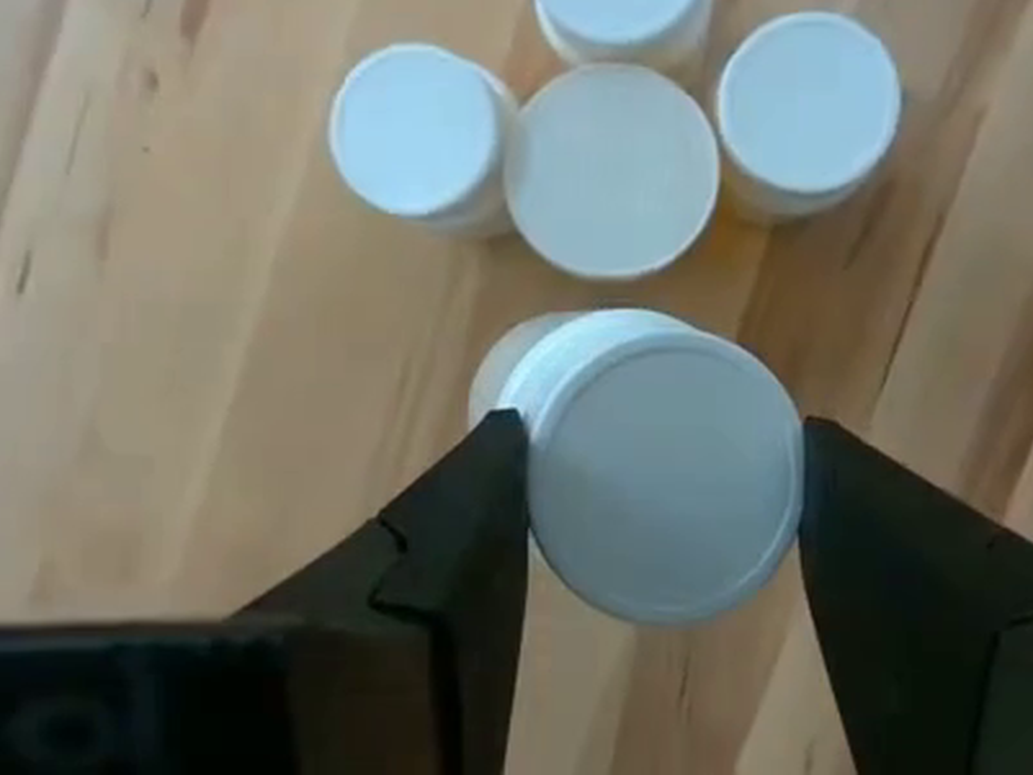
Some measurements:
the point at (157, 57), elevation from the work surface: 0.0 centimetres
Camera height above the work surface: 23.8 centimetres
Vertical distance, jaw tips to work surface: 12.9 centimetres
